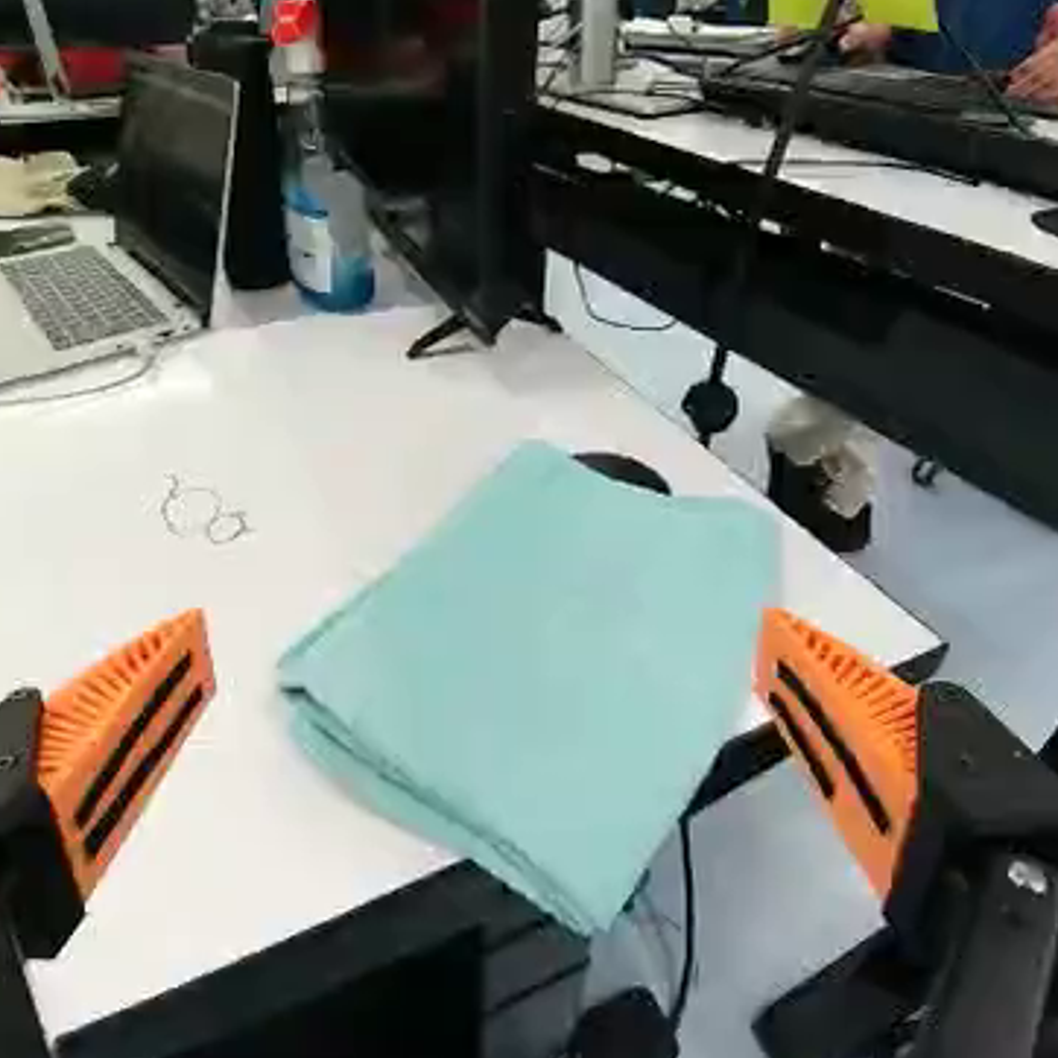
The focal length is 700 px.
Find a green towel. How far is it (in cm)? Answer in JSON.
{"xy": [536, 664], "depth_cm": 34.3}
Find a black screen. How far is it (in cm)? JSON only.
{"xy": [422, 68], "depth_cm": 55.0}
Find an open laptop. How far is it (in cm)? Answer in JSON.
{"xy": [71, 299], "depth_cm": 70.9}
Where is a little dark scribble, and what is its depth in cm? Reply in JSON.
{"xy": [208, 515], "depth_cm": 45.1}
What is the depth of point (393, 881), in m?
0.272
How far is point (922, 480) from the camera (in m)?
1.755
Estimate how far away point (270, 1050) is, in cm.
74.2
